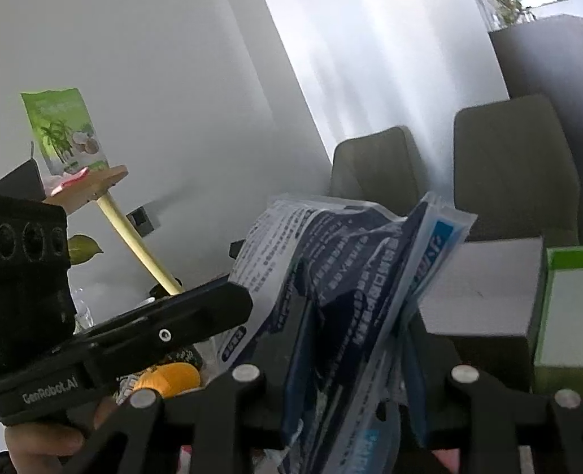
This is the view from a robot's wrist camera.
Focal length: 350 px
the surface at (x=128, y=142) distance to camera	97 cm.
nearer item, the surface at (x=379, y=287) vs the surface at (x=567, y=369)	The surface at (x=379, y=287).
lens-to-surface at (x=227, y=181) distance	120 cm.
